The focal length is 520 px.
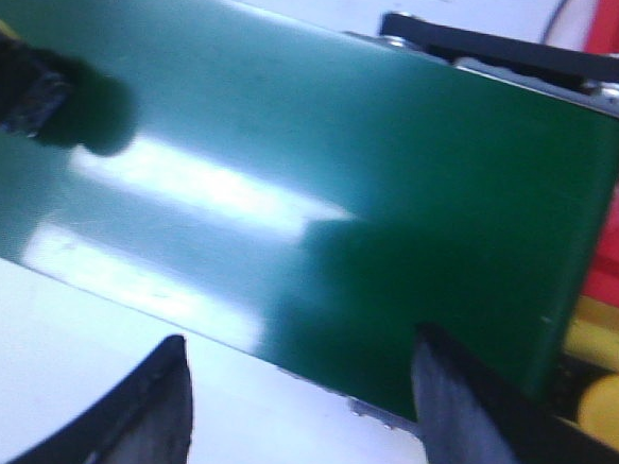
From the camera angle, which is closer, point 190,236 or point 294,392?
point 190,236

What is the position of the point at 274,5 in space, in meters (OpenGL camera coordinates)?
(-0.020, 0.131, -0.303)

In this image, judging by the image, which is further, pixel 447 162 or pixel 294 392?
pixel 294 392

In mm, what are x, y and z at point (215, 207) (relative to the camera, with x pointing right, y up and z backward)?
(-42, 11, -233)

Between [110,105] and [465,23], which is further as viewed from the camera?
[465,23]

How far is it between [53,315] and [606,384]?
29.0 centimetres

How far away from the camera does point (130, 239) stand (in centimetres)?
23.5

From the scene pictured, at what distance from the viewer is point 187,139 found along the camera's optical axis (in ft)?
0.767

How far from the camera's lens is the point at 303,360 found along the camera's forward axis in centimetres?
23.0

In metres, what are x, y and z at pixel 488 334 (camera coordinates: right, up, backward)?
(0.076, -0.044, -0.225)

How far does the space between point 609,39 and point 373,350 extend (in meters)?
0.191

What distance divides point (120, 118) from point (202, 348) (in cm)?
14.2

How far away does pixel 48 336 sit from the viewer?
312mm

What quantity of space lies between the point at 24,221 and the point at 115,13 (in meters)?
0.103

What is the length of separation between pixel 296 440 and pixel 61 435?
0.245m

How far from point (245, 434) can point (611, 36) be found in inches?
11.21

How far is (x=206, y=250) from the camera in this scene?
0.233 m

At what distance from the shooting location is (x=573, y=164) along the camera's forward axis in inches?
8.76

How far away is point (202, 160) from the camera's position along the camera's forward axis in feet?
0.766

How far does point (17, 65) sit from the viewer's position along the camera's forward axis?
8.15 inches

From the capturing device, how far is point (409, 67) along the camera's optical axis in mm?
227
